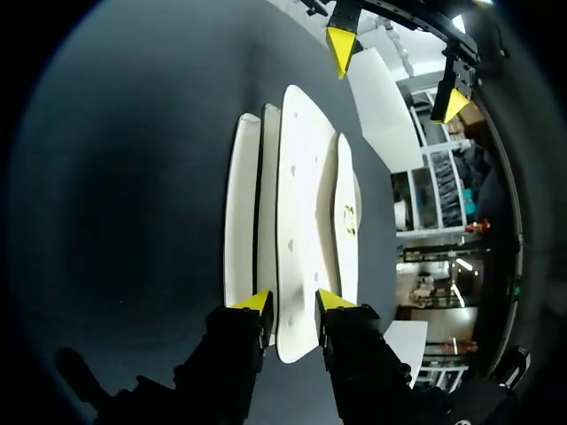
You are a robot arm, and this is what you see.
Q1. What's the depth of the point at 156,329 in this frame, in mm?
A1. 83

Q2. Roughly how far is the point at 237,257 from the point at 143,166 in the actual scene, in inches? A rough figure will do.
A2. 4

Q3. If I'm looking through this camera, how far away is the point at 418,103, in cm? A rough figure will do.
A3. 238

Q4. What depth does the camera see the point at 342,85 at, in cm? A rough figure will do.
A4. 40

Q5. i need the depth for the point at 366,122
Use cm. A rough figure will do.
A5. 43

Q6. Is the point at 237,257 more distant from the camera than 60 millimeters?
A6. yes

